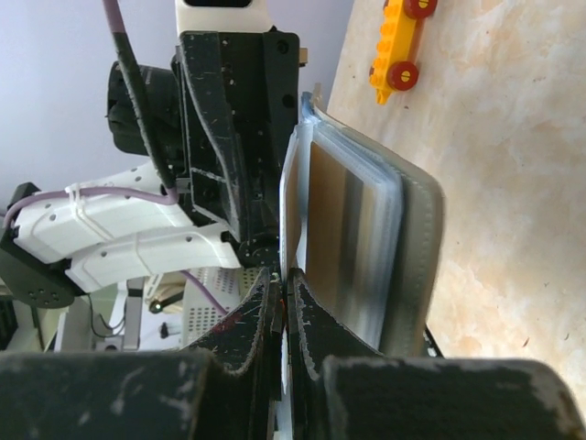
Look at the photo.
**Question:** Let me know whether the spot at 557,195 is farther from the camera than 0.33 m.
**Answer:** nope

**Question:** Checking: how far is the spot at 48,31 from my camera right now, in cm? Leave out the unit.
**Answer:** 58.0

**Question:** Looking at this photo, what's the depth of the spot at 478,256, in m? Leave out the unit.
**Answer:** 0.278

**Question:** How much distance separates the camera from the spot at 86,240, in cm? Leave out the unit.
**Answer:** 40.9

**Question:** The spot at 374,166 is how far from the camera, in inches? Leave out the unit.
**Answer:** 5.1

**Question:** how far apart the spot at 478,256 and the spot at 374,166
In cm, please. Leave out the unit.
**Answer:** 18.7

